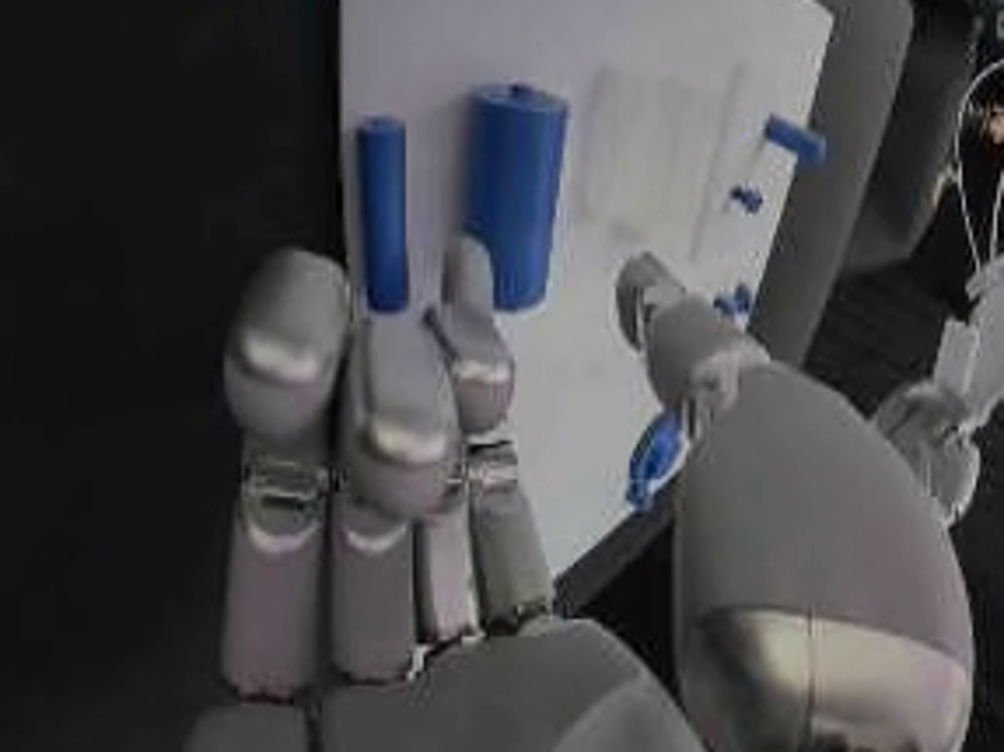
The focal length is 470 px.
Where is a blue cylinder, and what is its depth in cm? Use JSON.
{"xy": [519, 131], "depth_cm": 14.2}
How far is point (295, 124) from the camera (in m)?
0.119
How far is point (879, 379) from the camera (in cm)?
160.4
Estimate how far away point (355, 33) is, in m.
0.116
